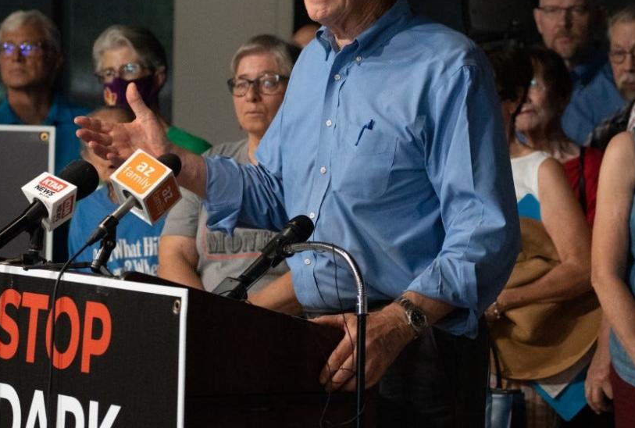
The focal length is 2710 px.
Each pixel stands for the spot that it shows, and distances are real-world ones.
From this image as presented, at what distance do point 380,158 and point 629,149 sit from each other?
7.37ft

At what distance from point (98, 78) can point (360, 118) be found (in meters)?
4.48

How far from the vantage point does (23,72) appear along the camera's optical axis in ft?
32.7

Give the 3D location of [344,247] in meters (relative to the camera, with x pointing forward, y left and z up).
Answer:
(4.64, -0.05, -0.06)

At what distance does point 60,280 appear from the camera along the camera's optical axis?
4144mm

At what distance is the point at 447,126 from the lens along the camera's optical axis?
456cm

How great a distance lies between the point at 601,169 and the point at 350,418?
2.80 meters

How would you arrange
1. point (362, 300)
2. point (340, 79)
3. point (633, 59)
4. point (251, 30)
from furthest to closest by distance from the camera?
point (251, 30) → point (633, 59) → point (340, 79) → point (362, 300)

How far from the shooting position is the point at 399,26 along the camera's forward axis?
486 cm

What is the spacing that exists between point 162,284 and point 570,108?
6.18 metres

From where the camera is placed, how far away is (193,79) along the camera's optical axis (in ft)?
37.9

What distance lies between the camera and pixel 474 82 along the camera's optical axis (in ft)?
15.0

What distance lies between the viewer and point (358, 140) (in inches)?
184

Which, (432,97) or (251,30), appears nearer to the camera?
(432,97)

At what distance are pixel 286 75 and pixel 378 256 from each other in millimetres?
3300

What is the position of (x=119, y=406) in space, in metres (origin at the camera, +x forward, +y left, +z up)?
(3.96, 0.29, -0.28)

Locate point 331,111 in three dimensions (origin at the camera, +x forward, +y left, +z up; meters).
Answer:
(4.82, -0.03, 0.18)

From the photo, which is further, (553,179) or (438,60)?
(553,179)

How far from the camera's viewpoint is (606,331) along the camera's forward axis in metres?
7.14

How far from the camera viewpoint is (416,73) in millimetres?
4638

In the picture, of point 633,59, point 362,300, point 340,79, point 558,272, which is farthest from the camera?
point 633,59

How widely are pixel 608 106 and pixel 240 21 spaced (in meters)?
2.08
